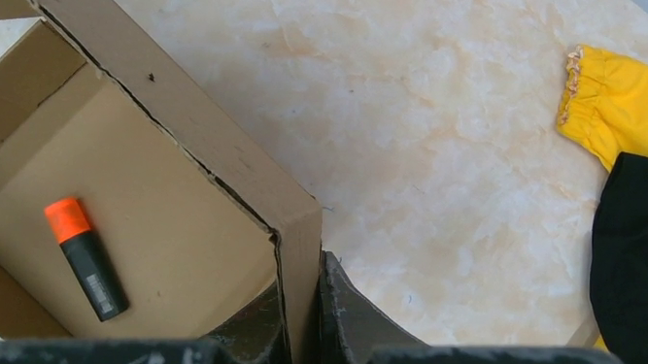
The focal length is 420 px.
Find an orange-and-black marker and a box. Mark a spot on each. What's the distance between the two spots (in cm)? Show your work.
Orange-and-black marker: pixel (77, 238), depth: about 33.9 cm
Box: pixel (85, 121), depth: about 36.6 cm
Difference across the image: about 10.0 cm
Depth difference = 36.6 - 33.9 = 2.7 cm
Total distance = sqrt(difference across the image^2 + depth difference^2) = sqrt(10.0^2 + 2.7^2) = 10.4 cm
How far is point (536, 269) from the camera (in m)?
0.36
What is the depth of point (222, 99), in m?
0.37
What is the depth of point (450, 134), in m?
0.37
